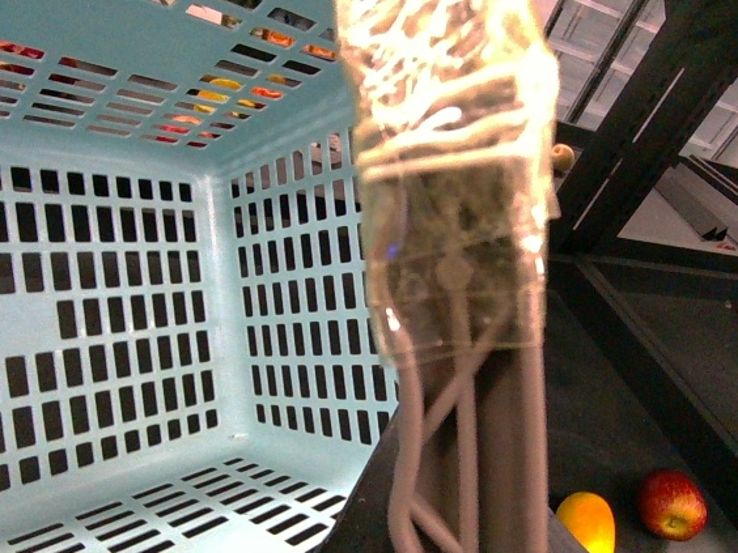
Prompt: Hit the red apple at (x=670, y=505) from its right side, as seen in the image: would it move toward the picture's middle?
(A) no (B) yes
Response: (B) yes

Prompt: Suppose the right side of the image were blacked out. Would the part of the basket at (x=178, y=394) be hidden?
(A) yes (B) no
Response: (B) no

